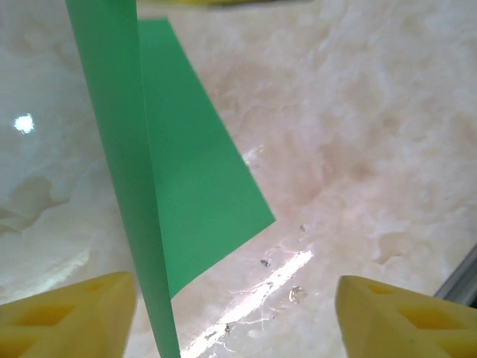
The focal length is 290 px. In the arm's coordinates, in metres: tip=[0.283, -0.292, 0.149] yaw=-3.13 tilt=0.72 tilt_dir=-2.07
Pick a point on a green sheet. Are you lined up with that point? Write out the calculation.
Green sheet: pixel (191, 201)
Going straight down, the gripper lands at: (165, 254)
Gap right in the picture ≈ 0.018 m
Gap up in the picture ≈ 0.040 m
Picture right, in the arm's axes = (cos(yaw), sin(yaw)) = (cos(-3.13), sin(-3.13)) = (-1.000, -0.012)
Picture up, in the arm's axes = (-sin(yaw), cos(yaw)) = (0.012, -1.000)
Move = gap right × picture right + gap up × picture up = 0.018 × (-1.000, -0.012) + 0.040 × (0.012, -1.000) = (-0.018, -0.040) m
Goal = tip + move = (0.283, -0.292) + (-0.018, -0.040) = (0.265, -0.332) m
Length of the move = √((-0.018)² + (-0.040)²) = 0.044 m
Lined up (within 0.02 m)? 0.044 ≥ 0.02, so no
